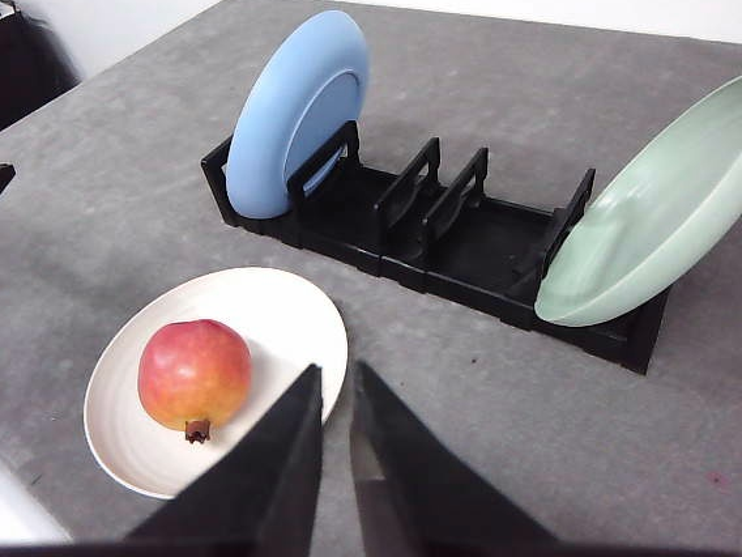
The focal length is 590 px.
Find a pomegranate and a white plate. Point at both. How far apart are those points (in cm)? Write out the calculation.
Pomegranate: at (195, 373), depth ≈ 39.7 cm
White plate: at (286, 323), depth ≈ 48.3 cm
Difference in the image plane ≈ 5.8 cm
Depth difference = 48.3 - 39.7 = 8.6 cm
Distance = sqrt(difference in the image plane^2 + depth difference^2) = sqrt(5.8^2 + 8.6^2) = 10.4 cm
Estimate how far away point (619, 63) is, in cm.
68.8
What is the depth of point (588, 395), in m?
0.401
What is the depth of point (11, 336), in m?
0.543
